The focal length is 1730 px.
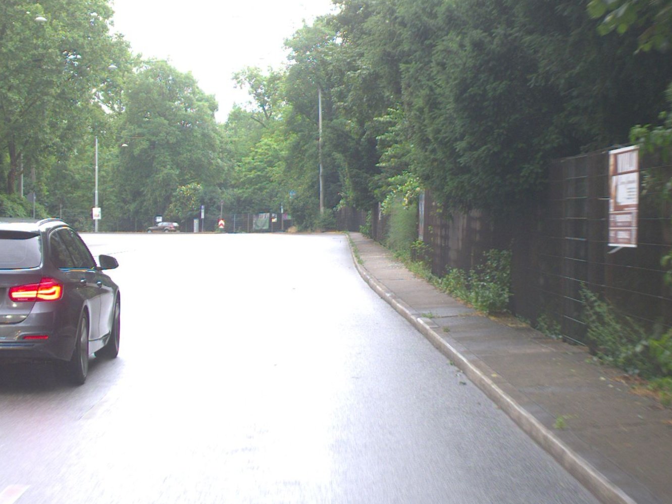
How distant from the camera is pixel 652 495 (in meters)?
8.67

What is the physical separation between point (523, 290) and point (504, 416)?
10.1 m

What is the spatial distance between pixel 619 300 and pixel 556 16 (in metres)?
4.89

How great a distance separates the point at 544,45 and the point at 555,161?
135 cm

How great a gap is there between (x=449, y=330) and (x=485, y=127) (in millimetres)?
2815

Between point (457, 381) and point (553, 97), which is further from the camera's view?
point (553, 97)

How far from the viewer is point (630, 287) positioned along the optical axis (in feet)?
49.9

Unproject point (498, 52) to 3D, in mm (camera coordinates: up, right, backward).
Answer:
(2148, 1753, -18716)

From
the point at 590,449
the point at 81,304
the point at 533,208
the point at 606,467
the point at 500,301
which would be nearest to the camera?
the point at 606,467

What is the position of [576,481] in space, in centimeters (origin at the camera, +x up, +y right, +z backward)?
(-130, 137, -988)

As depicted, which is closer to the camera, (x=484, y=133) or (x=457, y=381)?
(x=457, y=381)

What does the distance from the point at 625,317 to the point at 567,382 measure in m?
0.97

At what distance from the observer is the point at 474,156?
20350 mm

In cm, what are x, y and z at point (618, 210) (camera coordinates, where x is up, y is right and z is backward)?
(37, 254, -1559)

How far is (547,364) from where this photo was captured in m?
15.8

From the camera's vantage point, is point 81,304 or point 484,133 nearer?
point 81,304

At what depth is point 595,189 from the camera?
1710 centimetres

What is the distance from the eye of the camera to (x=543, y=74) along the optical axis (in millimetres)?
19010

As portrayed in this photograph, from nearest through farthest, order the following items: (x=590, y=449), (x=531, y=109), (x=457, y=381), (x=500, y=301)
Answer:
(x=590, y=449), (x=457, y=381), (x=531, y=109), (x=500, y=301)

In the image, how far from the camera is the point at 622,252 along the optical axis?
15595 mm

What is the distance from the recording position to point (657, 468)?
31.1ft

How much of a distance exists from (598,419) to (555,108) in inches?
315

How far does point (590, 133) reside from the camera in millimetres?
19780
